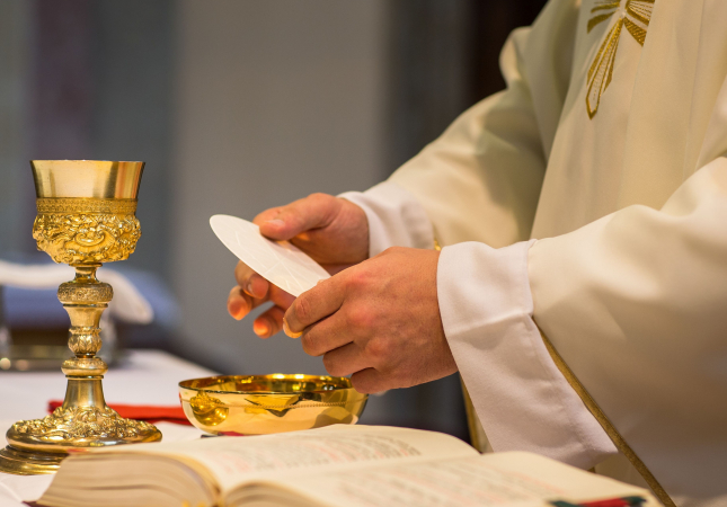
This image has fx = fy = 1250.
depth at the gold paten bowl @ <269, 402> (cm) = 84.7
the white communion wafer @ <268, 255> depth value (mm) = 958
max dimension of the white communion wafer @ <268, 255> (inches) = 3.7
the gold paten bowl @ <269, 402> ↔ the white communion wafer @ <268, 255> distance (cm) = 14.9
